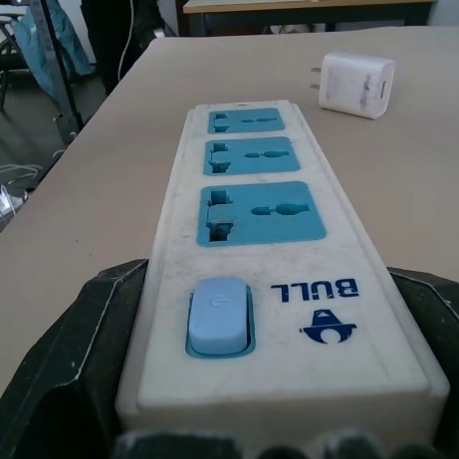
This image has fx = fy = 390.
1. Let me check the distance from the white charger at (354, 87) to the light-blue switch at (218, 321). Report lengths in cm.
23.9 cm
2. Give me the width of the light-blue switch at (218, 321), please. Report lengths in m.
0.011 m
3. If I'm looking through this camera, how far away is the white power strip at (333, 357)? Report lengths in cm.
6.8 cm
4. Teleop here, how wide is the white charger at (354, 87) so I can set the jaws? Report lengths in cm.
4.7 cm
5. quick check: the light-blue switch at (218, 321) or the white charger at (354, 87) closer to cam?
the light-blue switch
